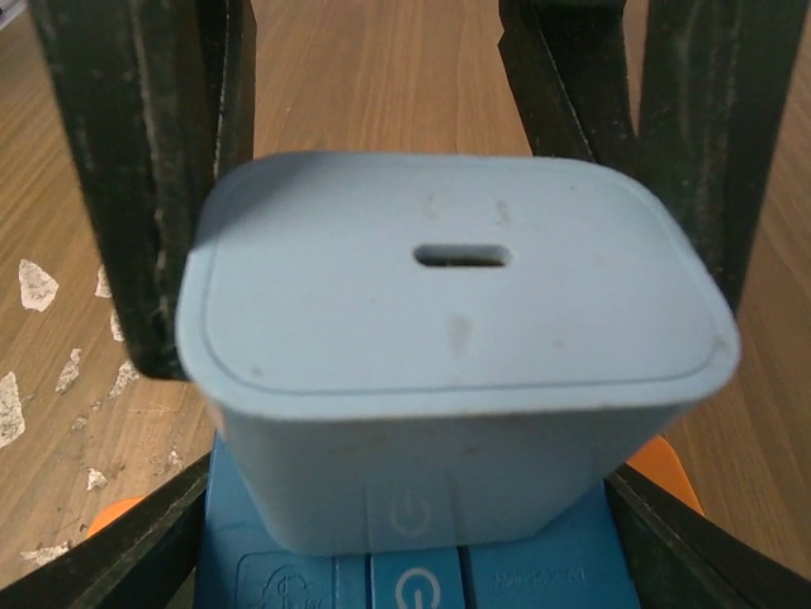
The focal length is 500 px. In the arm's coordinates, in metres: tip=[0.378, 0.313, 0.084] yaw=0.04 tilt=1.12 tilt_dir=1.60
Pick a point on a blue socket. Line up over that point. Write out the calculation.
Blue socket: pixel (420, 577)
Going straight down, the gripper lands at: (410, 477)
Offset right in the image ≈ 0.001 m
Offset up in the image ≈ -0.022 m
Image right, in the arm's axes = (cos(yaw), sin(yaw)) = (cos(0.04), sin(0.04)) = (0.999, 0.040)
Image up, in the arm's axes = (-sin(yaw), cos(yaw)) = (-0.040, 0.999)
Move = offset right × image right + offset up × image up = 0.001 × (0.999, 0.040) + (-0.022) × (-0.040, 0.999) = (0.002, -0.022) m
Target = tip + move = (0.378, 0.313) + (0.002, -0.022) = (0.380, 0.291) m
Length of the move = √(0.002² + (-0.022)²) = 0.022 m
Lined up to begin with (within 0.02 m)? 0.022 ≥ 0.02, so no
